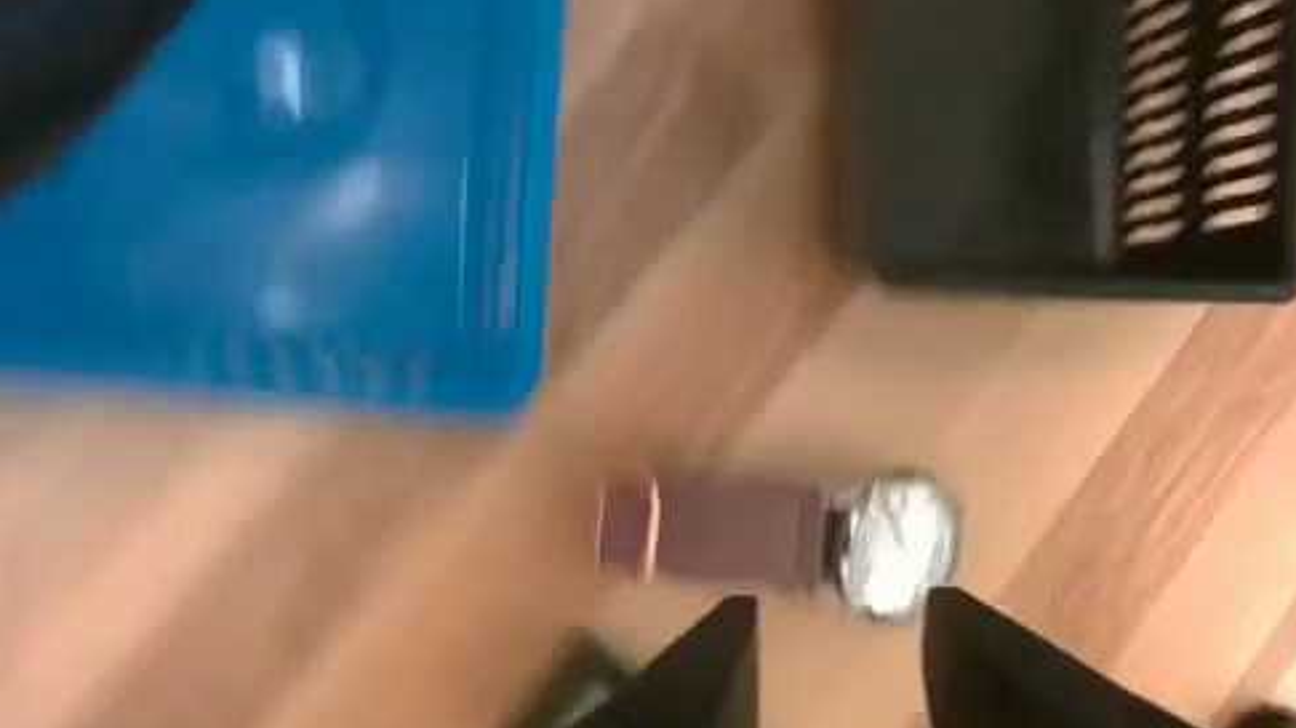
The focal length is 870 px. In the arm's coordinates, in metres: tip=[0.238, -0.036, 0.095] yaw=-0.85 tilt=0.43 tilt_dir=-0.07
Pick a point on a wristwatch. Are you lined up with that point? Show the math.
Wristwatch: pixel (793, 532)
Going straight down, the gripper lands at: (686, 537)
Error right in the image ≈ 0.025 m
Error up in the image ≈ 0.000 m
Image right, in the arm's axes = (cos(yaw), sin(yaw)) = (cos(-0.85), sin(-0.85)) = (0.660, -0.751)
Image up, in the arm's axes = (-sin(yaw), cos(yaw)) = (0.751, 0.660)
Move = error right · image right + error up · image up = 0.025 · (0.660, -0.751) + 0.000 · (0.751, 0.660) = (0.017, -0.019) m
New position = tip + move = (0.238, -0.036) + (0.017, -0.019) = (0.255, -0.055) m
Length of the move = √(0.017² + (-0.019)²) = 0.025 m
Lined up (within 0.02 m)? 0.025 ≥ 0.02, so no
